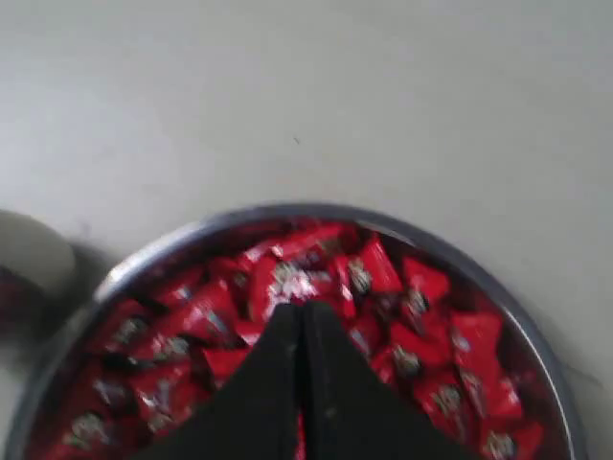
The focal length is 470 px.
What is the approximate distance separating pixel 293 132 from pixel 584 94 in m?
0.16

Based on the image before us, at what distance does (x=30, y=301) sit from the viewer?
19.6 cm

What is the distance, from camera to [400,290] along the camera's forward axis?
0.21 metres

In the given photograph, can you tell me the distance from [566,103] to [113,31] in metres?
0.27

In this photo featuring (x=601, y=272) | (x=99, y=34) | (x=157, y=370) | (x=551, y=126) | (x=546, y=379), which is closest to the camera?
(x=546, y=379)

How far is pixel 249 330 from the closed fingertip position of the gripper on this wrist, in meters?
0.10

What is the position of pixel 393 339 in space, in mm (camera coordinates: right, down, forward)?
(41, 61, 222)

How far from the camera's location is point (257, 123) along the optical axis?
0.27 meters

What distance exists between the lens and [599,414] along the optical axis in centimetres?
22.3

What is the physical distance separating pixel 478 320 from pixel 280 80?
0.551ft

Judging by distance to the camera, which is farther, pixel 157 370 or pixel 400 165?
pixel 400 165

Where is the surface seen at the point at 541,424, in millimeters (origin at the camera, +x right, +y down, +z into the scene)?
(99, 90, 199)

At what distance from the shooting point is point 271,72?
0.28m

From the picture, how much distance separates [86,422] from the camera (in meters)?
0.20

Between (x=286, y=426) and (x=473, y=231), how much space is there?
8.00 inches

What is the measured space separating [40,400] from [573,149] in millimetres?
284

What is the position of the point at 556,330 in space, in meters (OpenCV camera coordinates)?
(0.123, 0.059, 0.233)

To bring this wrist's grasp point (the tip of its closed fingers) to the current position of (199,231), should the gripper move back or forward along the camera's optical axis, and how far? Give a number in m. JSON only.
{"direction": "forward", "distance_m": 0.096}

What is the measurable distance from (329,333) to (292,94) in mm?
199

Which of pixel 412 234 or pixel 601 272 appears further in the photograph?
pixel 601 272

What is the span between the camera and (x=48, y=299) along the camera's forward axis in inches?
8.21

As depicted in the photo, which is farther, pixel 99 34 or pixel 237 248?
pixel 99 34

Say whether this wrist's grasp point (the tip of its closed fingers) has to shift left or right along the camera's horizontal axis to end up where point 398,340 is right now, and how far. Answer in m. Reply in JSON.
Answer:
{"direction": "right", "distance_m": 0.044}

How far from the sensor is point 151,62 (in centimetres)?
28.2

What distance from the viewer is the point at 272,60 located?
0.917 feet

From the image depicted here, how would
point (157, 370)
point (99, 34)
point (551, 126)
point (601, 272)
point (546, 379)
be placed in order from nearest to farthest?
point (546, 379)
point (157, 370)
point (601, 272)
point (551, 126)
point (99, 34)

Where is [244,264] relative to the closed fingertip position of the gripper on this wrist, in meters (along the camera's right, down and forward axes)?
(-0.029, -0.006, 0.106)
